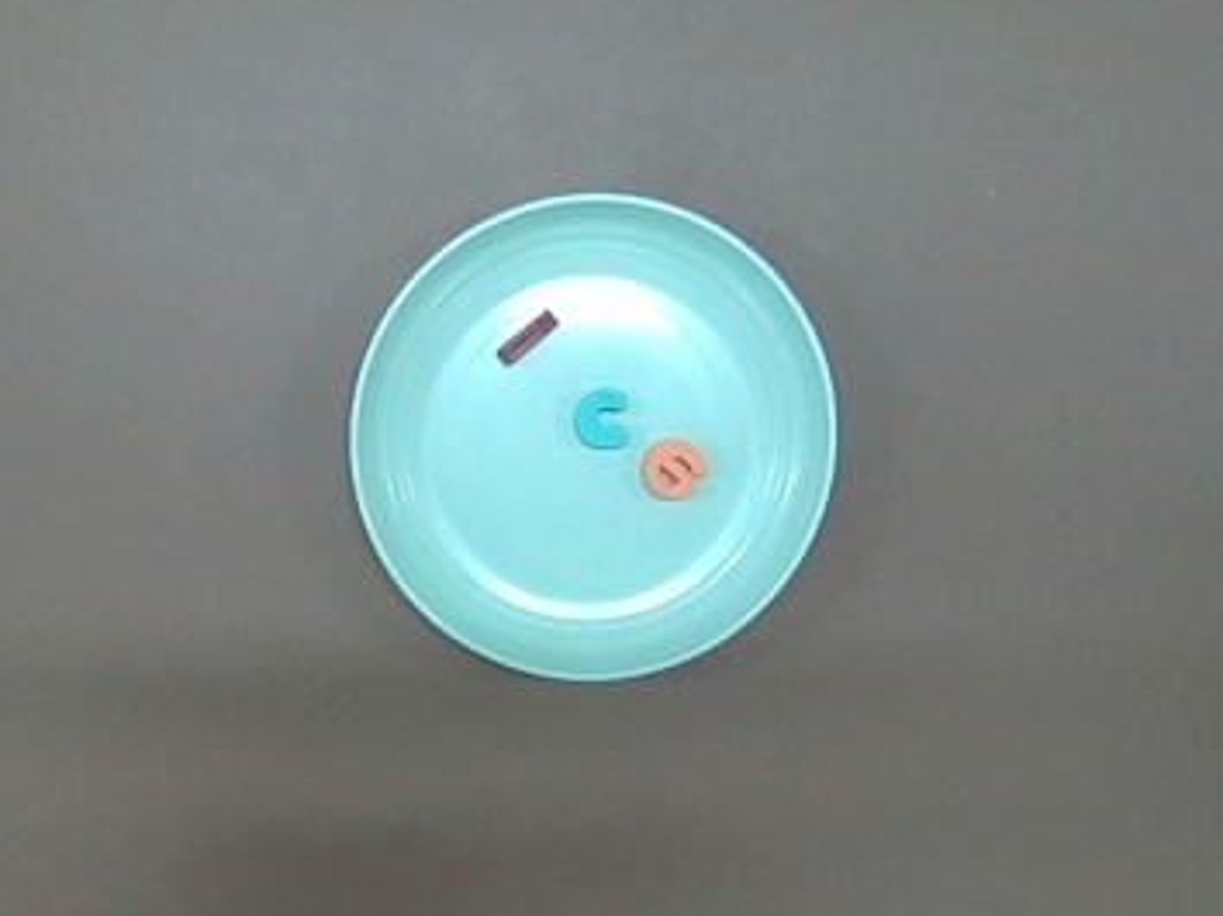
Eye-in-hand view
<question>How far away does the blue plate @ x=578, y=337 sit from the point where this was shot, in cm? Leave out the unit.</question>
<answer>55.3</answer>
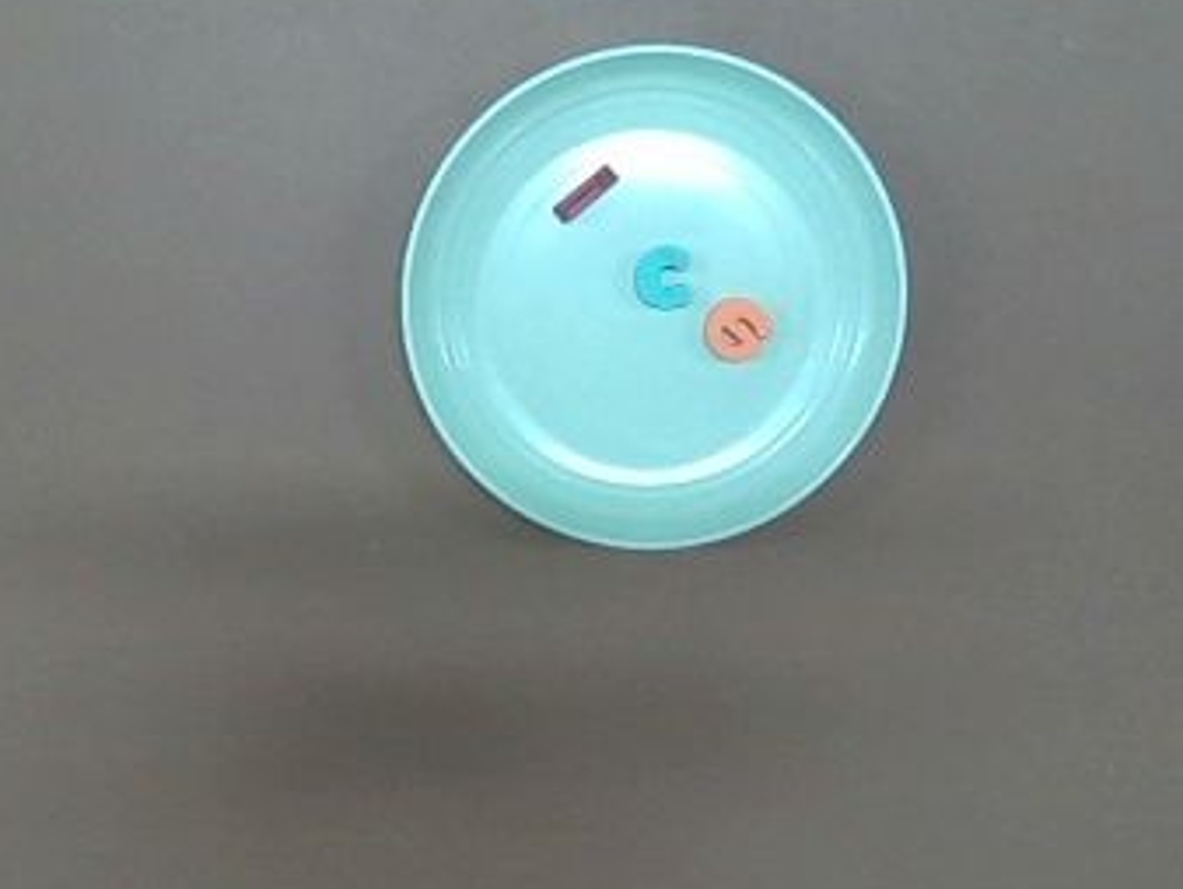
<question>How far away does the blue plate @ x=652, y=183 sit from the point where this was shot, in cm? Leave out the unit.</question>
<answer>53.9</answer>
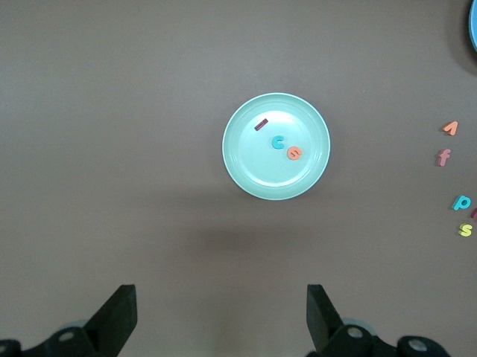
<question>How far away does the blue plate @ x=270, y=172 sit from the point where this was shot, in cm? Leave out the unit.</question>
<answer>55.5</answer>
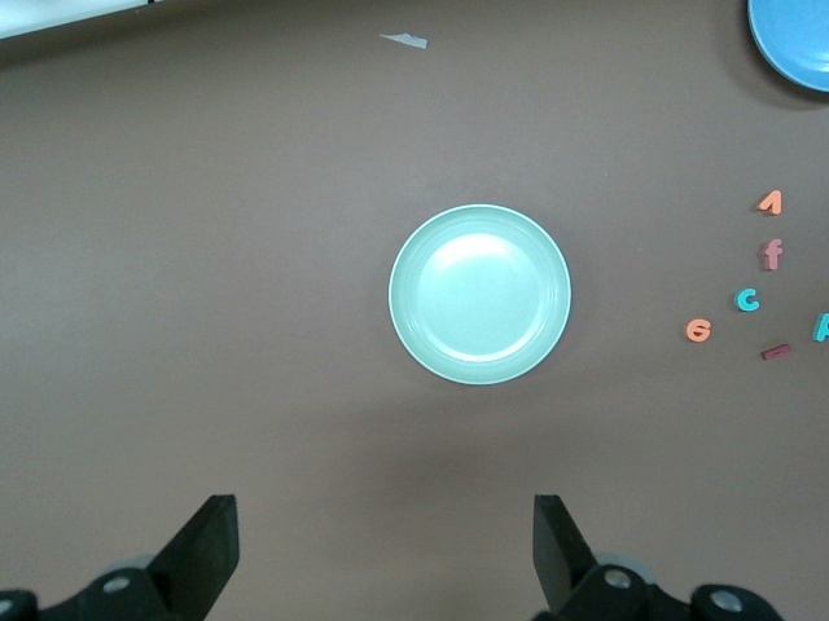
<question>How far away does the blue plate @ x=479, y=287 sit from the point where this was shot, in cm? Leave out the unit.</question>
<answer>56.2</answer>
